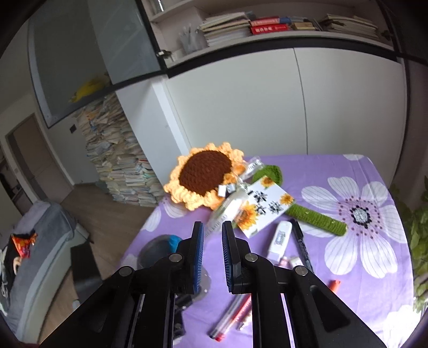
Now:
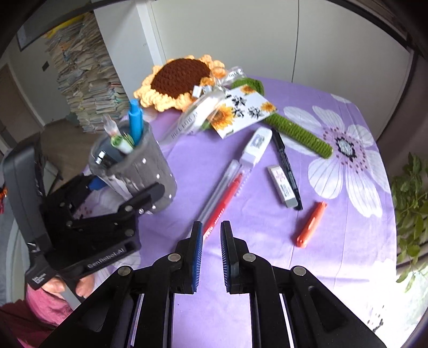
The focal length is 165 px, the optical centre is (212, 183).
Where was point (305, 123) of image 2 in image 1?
[322, 203]
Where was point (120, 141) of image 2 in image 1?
hidden
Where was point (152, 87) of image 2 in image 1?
[180, 183]
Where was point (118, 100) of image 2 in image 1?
[147, 175]
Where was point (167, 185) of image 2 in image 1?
[204, 285]
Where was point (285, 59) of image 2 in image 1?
[297, 124]
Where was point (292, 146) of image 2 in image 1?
[310, 232]
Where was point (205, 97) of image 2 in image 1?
[230, 200]
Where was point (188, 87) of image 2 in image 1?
[214, 185]
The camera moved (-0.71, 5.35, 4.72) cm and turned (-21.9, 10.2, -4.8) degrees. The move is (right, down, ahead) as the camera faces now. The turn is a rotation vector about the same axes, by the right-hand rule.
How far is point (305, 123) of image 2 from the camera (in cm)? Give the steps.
Match in image 1: (322, 203)
Lens distortion: too large to triangulate
Estimated depth ≈ 25.6 cm
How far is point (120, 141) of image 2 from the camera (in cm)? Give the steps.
Match in image 1: hidden, so can't triangulate
Estimated depth ≈ 10.6 cm
